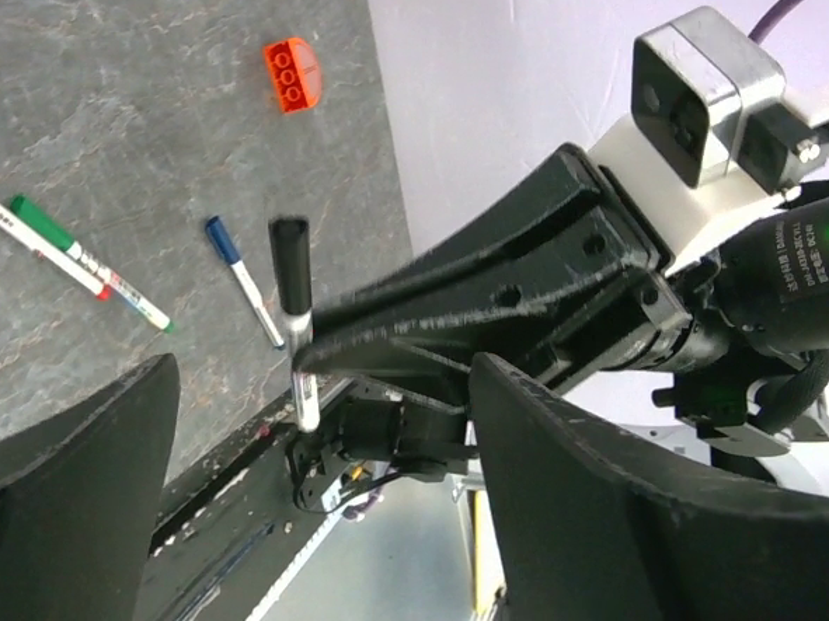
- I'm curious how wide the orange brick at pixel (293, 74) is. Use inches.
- Around 1.9 inches.
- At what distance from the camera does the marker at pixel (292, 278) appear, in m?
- Around 0.188 meters.
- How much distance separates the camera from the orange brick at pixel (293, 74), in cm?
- Around 56.6 centimeters.
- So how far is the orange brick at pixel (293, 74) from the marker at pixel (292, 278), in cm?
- Around 42.7 centimeters.
